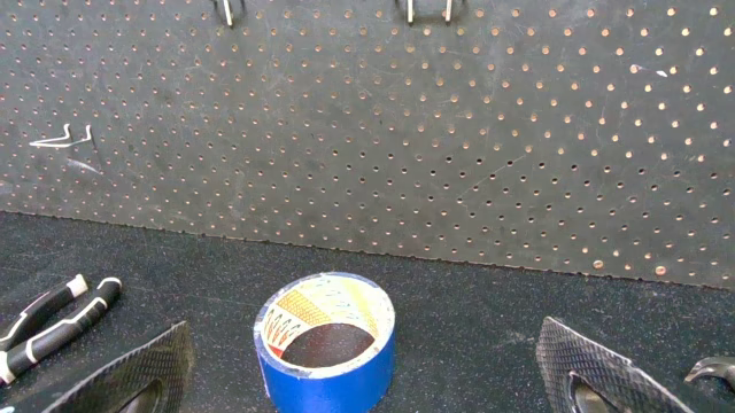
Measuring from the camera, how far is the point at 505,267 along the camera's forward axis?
1.203ft

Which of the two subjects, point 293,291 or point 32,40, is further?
point 32,40

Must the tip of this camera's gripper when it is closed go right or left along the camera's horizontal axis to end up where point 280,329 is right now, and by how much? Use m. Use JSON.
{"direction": "left", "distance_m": 0.061}

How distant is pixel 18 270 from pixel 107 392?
40.3cm

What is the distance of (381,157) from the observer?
35.1 centimetres

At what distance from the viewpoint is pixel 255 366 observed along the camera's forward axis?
269 millimetres

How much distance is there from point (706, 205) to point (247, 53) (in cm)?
41.2

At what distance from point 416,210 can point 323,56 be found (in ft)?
0.538

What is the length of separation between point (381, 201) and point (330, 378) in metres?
0.197

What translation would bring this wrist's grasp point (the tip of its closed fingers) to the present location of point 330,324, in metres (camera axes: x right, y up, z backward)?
(-0.030, -0.060, -0.197)

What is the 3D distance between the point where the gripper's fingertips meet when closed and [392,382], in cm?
18.3

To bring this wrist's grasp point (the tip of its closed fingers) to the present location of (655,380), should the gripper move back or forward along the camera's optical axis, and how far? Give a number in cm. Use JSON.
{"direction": "back", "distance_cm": 3.4}

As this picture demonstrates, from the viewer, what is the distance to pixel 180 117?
0.375 m

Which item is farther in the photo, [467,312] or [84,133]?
[84,133]

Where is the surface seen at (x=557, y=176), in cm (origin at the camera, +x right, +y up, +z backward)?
(16.4, 3.0, -32.4)

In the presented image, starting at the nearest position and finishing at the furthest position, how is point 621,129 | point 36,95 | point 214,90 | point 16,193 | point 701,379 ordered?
point 701,379 < point 621,129 < point 214,90 < point 36,95 < point 16,193

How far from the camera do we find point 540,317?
304 mm

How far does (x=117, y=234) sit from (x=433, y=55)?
390 mm

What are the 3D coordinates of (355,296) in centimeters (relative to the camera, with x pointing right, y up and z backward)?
(-0.9, -6.3, -27.7)

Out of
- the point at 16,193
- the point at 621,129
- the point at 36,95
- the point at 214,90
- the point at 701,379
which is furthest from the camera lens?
the point at 16,193

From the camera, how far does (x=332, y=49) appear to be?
31.5cm

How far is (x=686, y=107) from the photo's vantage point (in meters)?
0.281

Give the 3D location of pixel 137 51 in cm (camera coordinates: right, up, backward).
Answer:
(-21.8, 15.1, -35.2)

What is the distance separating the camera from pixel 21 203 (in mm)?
480

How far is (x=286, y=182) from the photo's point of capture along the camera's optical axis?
0.384m

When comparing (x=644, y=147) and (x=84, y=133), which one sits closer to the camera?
(x=644, y=147)

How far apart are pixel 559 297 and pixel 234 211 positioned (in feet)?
1.096
